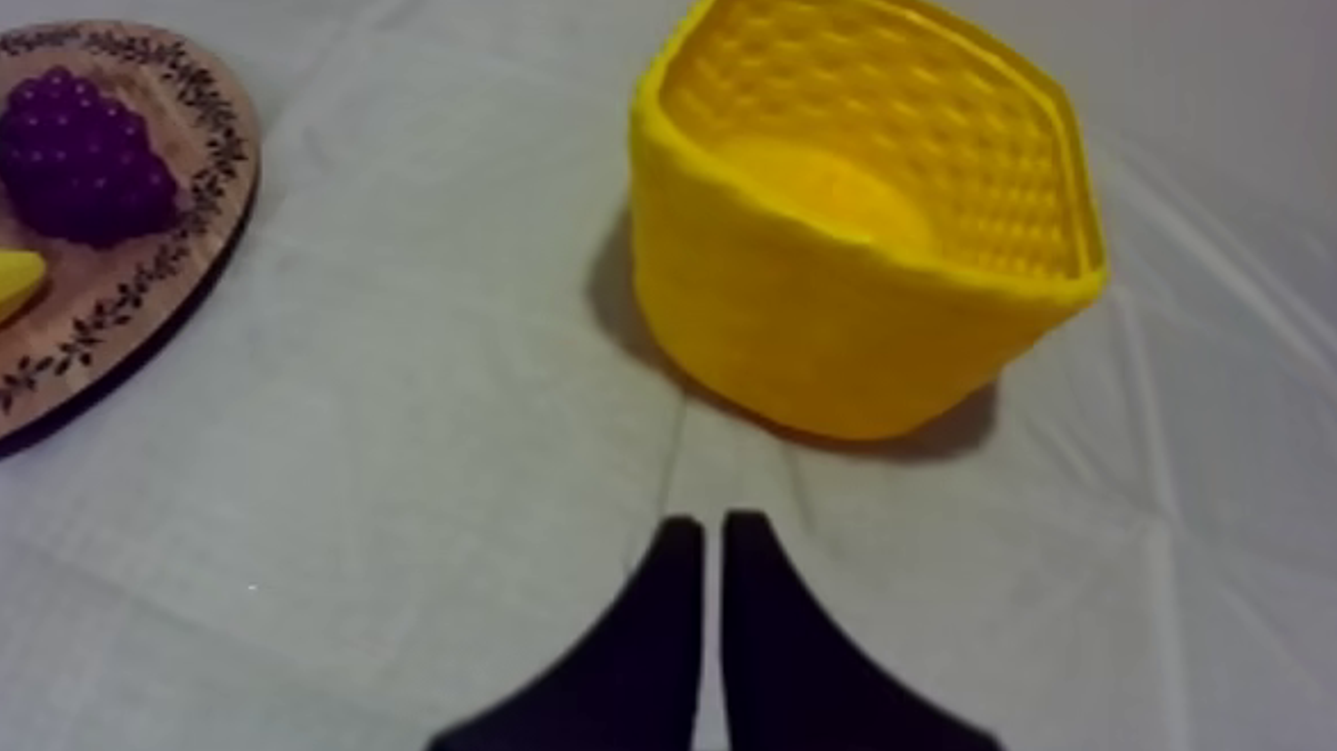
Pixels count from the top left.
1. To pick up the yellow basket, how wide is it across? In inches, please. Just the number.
6.2
